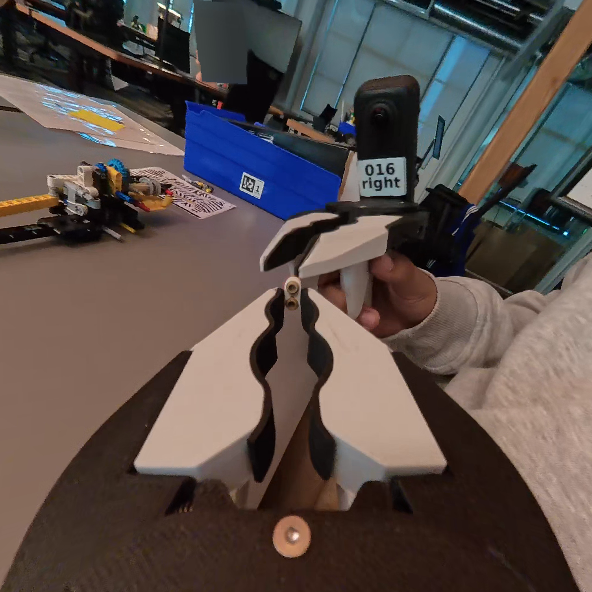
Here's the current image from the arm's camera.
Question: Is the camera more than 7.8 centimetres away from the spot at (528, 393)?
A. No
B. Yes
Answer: B

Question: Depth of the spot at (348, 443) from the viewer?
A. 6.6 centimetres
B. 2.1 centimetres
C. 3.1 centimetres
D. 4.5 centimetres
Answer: A

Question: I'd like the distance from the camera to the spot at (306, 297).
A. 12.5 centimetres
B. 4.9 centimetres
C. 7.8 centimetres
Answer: A

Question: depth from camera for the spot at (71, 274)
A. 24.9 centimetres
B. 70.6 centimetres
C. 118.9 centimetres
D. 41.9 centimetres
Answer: A

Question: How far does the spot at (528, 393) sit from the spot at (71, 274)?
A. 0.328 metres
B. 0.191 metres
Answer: A

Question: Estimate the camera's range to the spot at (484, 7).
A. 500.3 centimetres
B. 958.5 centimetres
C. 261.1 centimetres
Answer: A

